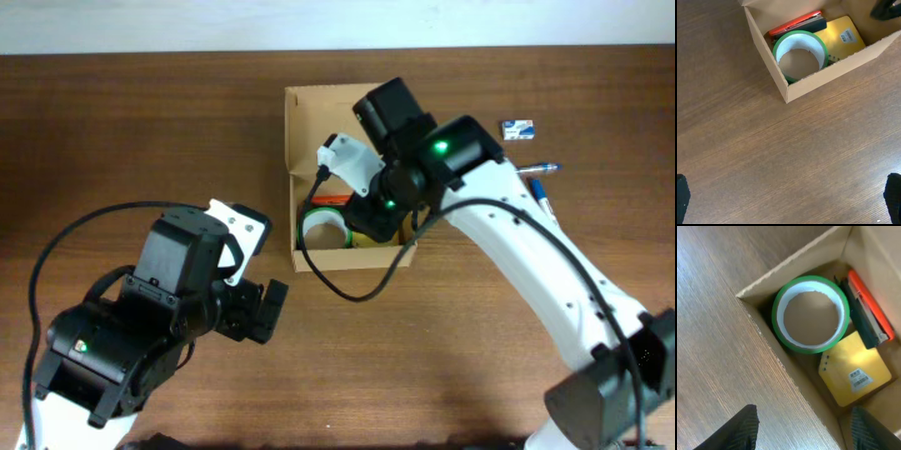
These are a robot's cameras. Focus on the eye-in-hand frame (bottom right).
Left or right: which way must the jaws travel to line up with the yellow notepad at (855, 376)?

right

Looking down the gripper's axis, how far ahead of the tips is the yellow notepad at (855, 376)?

about 15.2 centimeters

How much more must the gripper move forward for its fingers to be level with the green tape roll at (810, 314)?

about 20.3 centimeters

